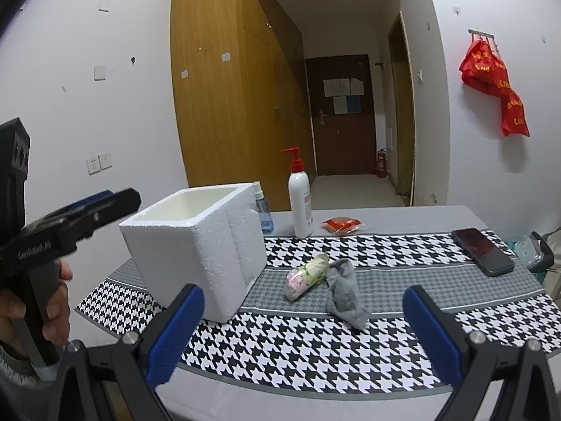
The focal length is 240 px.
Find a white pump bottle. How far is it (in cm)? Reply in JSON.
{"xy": [301, 202], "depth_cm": 51.2}
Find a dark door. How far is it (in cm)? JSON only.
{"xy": [340, 116], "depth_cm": 367.6}
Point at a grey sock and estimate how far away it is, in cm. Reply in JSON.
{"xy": [346, 295], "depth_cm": 30.1}
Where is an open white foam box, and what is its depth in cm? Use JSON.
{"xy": [201, 248], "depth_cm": 26.9}
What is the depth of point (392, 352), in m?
0.24
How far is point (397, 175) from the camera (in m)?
2.87
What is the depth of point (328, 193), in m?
3.24
